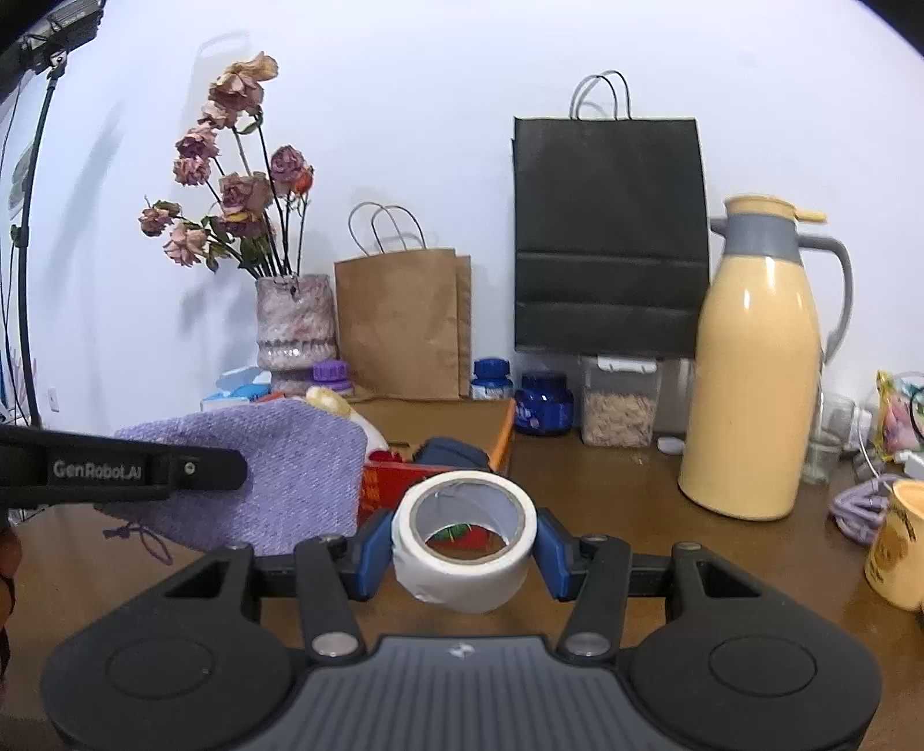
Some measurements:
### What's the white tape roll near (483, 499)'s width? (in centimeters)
about 4.2cm

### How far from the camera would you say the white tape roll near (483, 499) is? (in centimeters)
about 15.1cm

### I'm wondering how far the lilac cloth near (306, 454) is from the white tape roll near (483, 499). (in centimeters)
about 11.5cm

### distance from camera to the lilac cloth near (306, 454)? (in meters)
about 0.220m

